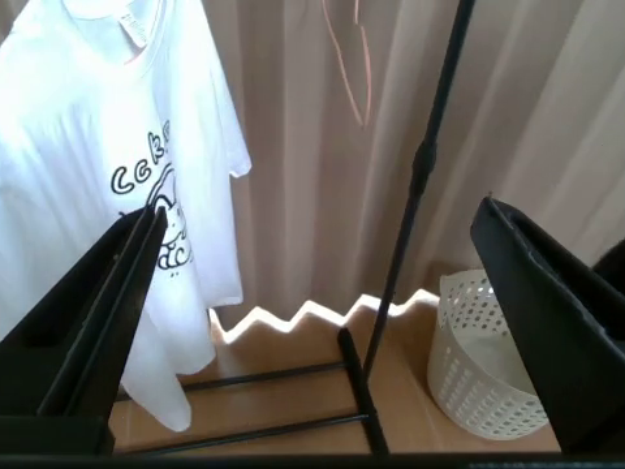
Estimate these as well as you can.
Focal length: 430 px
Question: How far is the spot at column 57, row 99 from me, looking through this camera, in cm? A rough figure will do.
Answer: 40 cm

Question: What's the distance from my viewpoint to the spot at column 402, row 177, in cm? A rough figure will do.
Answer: 113 cm

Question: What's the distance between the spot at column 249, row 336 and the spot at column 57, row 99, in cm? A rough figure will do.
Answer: 108 cm

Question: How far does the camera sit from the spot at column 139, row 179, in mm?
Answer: 571 mm

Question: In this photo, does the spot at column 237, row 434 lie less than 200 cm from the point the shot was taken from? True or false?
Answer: true

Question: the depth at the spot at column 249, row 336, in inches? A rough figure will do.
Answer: 54 in

